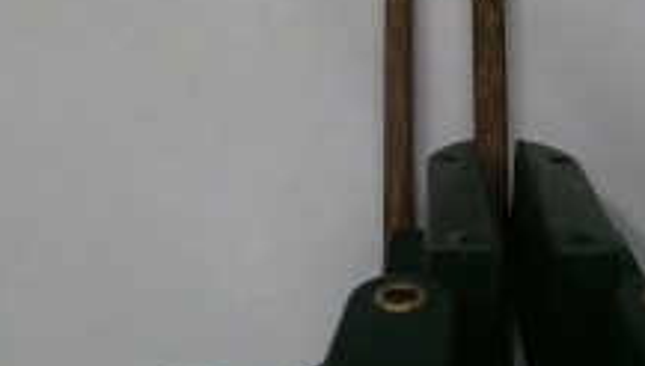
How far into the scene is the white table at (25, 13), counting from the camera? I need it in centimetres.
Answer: 14.6 cm.
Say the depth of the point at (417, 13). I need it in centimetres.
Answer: 12.7 cm.
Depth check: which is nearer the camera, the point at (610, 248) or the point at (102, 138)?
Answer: The point at (610, 248).
